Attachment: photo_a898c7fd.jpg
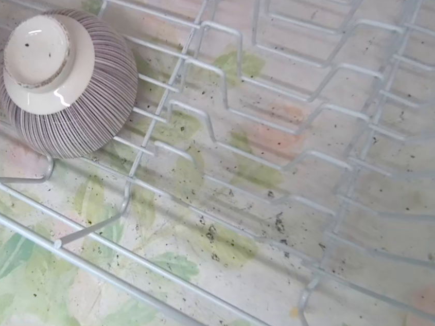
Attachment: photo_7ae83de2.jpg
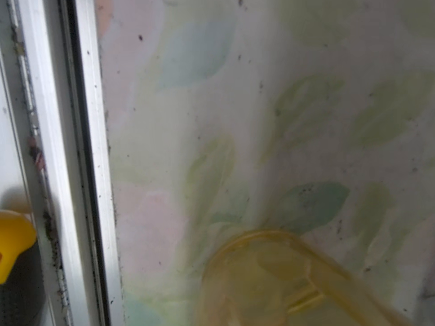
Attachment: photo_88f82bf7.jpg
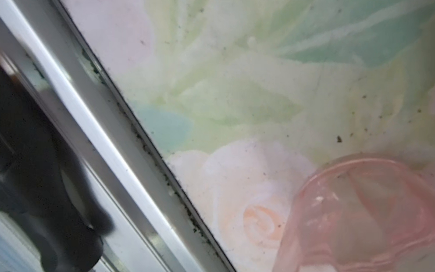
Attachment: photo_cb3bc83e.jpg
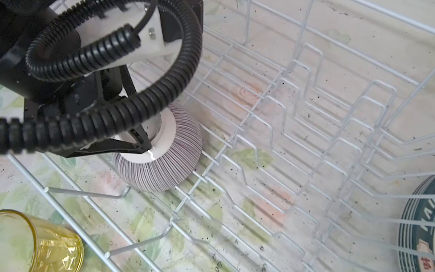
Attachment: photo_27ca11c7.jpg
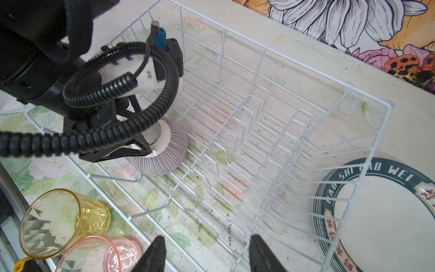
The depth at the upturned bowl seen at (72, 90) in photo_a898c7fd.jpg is 221 mm.
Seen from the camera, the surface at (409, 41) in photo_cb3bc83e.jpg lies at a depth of 372 mm.
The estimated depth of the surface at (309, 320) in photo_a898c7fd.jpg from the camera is 267 mm.
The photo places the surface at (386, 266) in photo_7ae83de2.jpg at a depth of 150 mm.
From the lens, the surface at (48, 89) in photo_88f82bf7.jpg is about 139 mm away.
